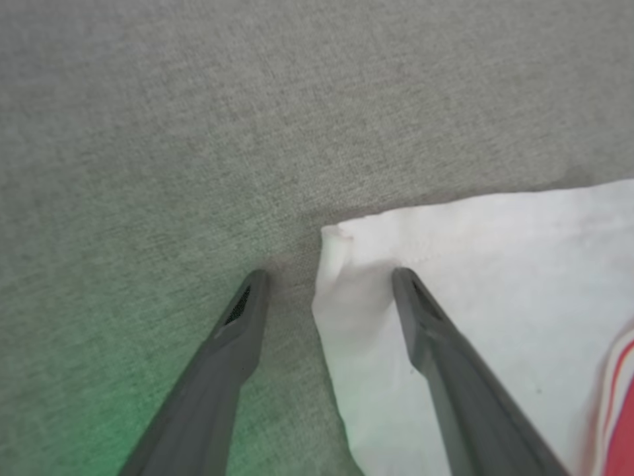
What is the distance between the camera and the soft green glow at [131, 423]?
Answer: Looks like 105 mm.
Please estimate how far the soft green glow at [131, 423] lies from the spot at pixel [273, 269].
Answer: Just about 64 mm.
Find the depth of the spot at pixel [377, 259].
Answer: 121 mm.
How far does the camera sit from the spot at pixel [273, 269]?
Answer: Looks like 116 mm.
